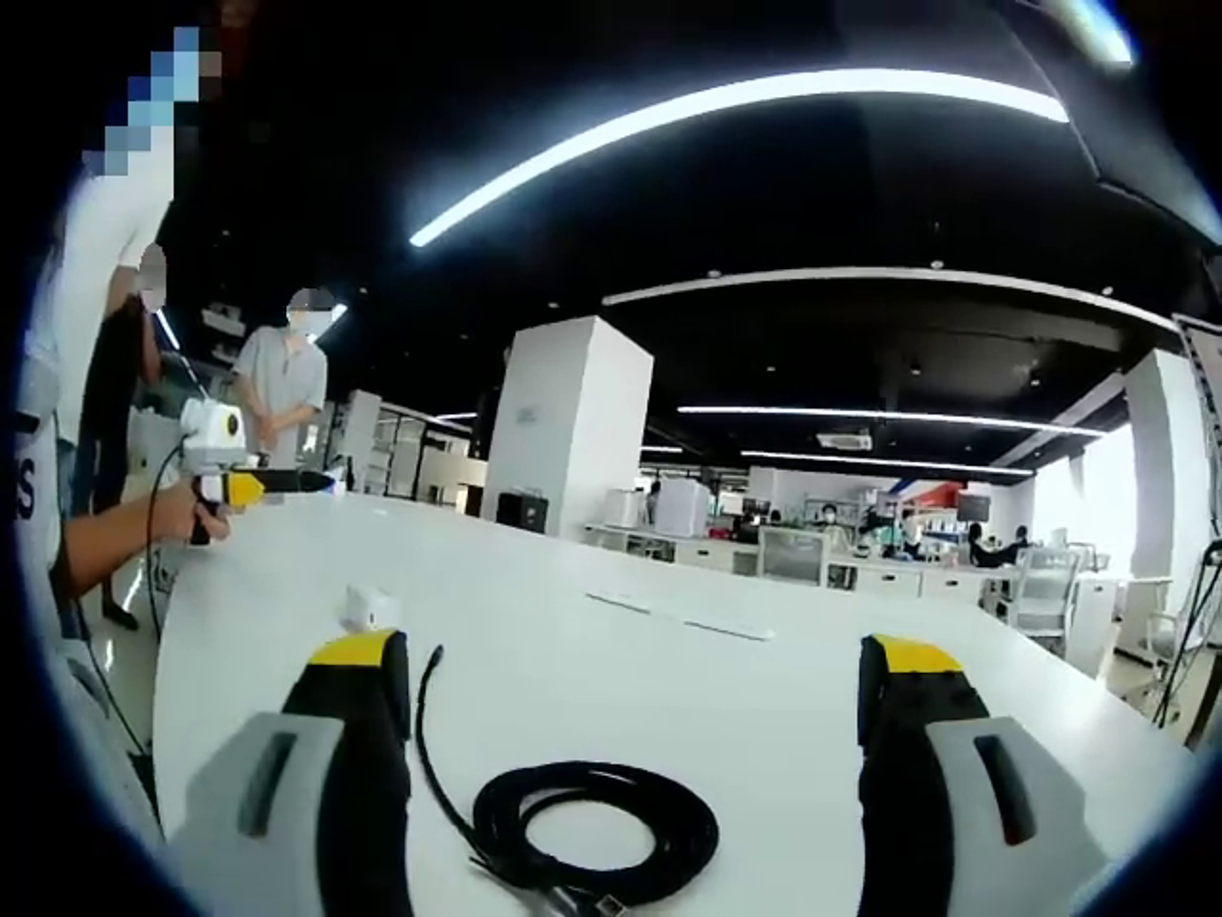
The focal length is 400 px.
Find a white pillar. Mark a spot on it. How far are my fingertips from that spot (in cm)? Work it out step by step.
Where the fingertips would meet: at (666, 631), depth ~ 12.8 cm
White pillar: at (575, 396), depth ~ 332.2 cm
Forward = object depth - fingertip depth = 332.2 - 12.8 = 319.4 cm
Right of the fingertips ~ -49.3 cm
Down from the fingertips ~ -64.6 cm
Straight-line distance = sqrt(forward**2 + right**2 + down**2) = sqrt(319.4**2 + (-49.3)**2 + (-64.6)**2) = 329.6 cm
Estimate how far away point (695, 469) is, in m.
5.618
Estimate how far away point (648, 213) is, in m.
2.416
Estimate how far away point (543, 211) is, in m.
2.454
